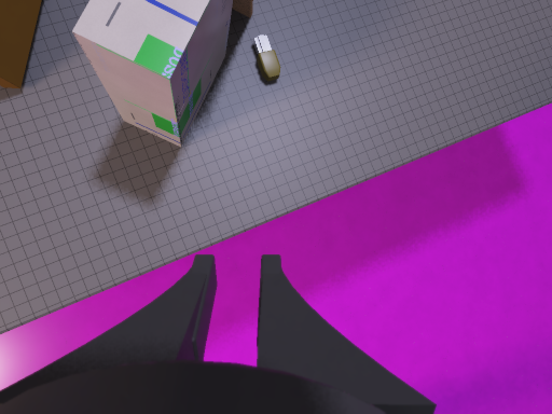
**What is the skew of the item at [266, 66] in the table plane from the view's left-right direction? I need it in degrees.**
71 degrees.

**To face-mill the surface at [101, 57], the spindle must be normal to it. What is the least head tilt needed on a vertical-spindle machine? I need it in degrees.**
90 degrees.

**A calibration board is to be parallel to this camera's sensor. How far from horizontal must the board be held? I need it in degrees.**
13 degrees.

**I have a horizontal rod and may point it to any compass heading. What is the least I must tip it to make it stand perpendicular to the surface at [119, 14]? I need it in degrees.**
90 degrees.

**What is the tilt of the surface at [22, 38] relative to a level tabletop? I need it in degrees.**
69 degrees.

